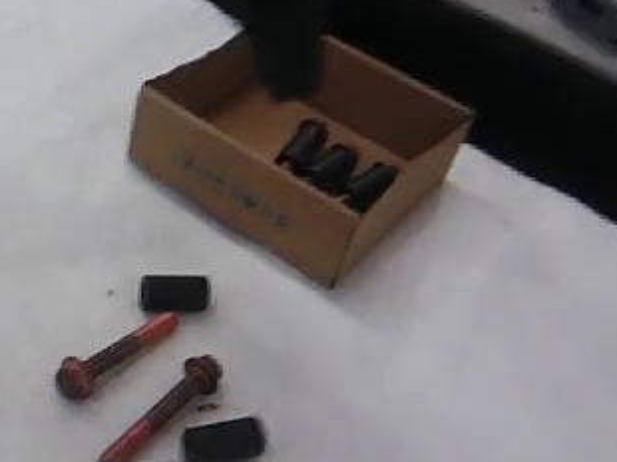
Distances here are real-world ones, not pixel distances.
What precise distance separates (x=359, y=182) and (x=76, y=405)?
236mm

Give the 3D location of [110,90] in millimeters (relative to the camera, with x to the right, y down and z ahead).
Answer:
(-132, -94, 635)

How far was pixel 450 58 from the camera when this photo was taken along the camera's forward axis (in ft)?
2.429

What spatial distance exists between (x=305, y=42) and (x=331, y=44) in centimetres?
27.0

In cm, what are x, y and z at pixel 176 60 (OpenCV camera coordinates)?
(-9.4, -12.1, 68.0)

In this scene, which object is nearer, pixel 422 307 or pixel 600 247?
pixel 422 307

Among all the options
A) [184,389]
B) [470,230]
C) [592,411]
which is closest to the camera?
[184,389]

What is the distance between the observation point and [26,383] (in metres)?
0.443

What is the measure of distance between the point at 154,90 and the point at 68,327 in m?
0.154

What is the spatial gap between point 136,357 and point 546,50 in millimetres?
386

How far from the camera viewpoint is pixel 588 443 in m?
0.508

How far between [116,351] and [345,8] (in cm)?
40.6

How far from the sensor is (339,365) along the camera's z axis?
1.653 ft

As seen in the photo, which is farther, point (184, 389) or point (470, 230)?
point (470, 230)

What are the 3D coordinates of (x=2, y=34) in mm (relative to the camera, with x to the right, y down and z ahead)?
(-212, -137, 655)

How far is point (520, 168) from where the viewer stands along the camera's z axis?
723mm

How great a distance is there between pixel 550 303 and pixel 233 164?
202 millimetres

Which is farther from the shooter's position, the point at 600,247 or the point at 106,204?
the point at 600,247

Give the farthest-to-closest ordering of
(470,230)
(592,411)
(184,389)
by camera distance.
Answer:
(470,230) → (592,411) → (184,389)

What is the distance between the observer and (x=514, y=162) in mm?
737

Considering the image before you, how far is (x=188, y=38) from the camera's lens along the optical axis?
707mm

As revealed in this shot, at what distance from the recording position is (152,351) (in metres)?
0.477

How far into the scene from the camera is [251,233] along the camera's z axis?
0.556 meters
